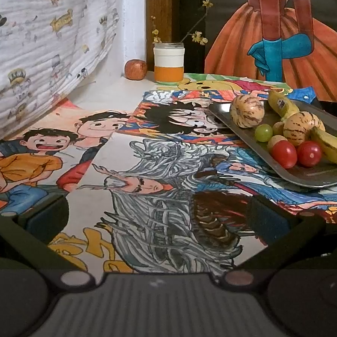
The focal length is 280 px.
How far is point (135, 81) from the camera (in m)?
0.77
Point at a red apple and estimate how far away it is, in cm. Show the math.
Position in the image: (136, 69)
Edges: (124, 69), (147, 69)
Span in pixels = 147 − 124 = 23 px
Physical span ≈ 6.6 cm
Distance = focal length × physical span / span in pixels = 280 × 6.6 / 23 = 80.3 cm
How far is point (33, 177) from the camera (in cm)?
26.2
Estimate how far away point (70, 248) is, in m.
0.16
